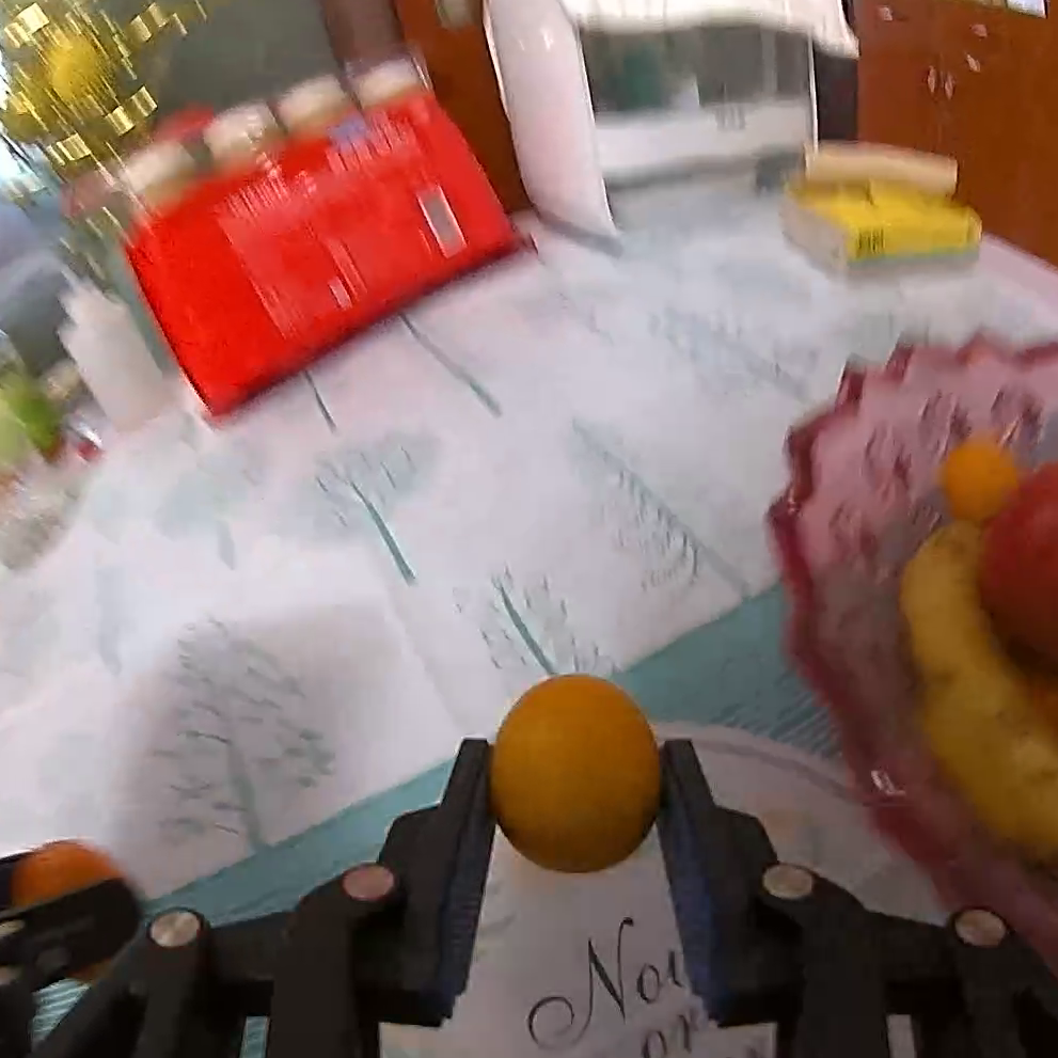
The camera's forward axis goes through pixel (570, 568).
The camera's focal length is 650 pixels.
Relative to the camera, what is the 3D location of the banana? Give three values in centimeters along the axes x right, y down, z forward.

[10.5, 4.3, 12.9]

